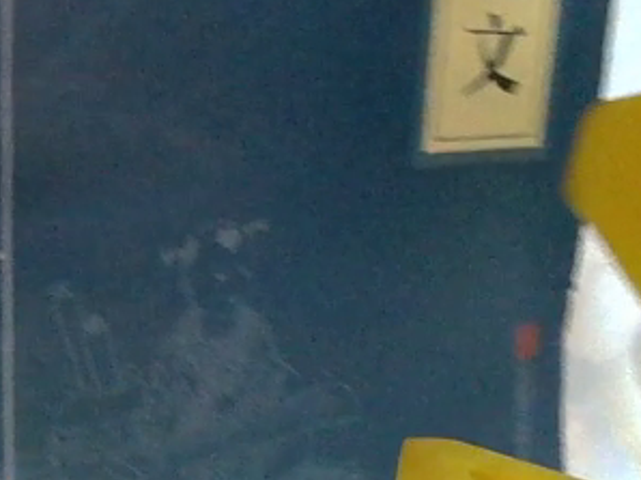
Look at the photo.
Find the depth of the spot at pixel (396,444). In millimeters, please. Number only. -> 173
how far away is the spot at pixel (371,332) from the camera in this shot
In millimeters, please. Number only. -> 161
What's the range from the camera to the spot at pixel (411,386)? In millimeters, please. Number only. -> 171
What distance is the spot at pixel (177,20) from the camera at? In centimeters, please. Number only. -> 11.9
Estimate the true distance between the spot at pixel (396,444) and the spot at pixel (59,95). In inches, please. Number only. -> 3.9
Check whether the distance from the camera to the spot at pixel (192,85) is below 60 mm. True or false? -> false
